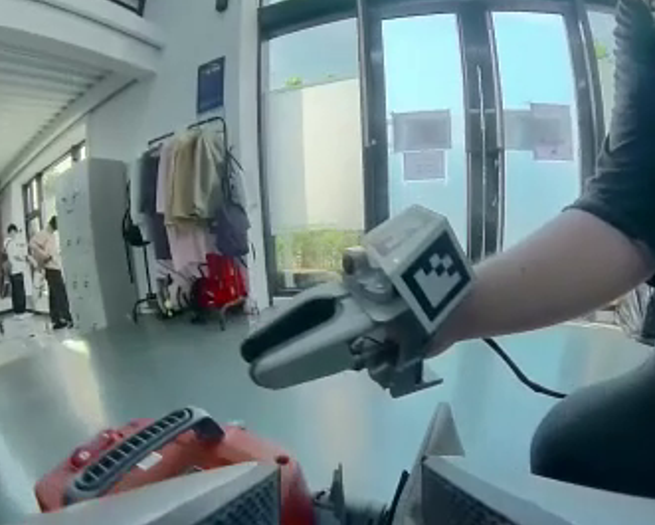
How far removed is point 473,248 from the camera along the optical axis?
2.022 metres

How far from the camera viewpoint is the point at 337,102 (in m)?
2.333

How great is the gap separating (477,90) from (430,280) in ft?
7.642

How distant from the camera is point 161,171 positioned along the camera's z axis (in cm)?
201.3

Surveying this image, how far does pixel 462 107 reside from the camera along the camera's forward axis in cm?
196.4

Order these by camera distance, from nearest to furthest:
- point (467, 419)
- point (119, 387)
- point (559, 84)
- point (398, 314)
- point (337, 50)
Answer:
point (398, 314) < point (467, 419) < point (119, 387) < point (559, 84) < point (337, 50)

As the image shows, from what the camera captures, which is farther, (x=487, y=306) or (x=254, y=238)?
(x=254, y=238)

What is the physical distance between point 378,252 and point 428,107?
88.79 inches

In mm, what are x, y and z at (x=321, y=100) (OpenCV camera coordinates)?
(-61, -1345, 2382)

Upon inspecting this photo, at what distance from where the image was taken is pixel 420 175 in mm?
2139

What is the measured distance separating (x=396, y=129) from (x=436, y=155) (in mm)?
357

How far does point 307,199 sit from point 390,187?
27.48 inches

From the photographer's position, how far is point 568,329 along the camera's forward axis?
1582mm

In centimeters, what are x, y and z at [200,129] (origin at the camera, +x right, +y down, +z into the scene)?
(-94.1, -100.7, 212.8)

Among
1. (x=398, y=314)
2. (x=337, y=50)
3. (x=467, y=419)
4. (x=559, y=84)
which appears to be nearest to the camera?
(x=398, y=314)

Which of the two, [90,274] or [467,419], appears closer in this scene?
[467,419]

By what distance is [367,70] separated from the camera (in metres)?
2.147

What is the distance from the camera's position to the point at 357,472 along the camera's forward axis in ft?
2.384

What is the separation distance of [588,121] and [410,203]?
1.456 m

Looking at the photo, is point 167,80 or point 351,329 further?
point 167,80

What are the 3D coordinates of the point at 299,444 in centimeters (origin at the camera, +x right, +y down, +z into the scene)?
(-10.1, 59.8, 86.7)

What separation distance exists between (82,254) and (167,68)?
1.945m

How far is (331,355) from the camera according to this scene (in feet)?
0.727
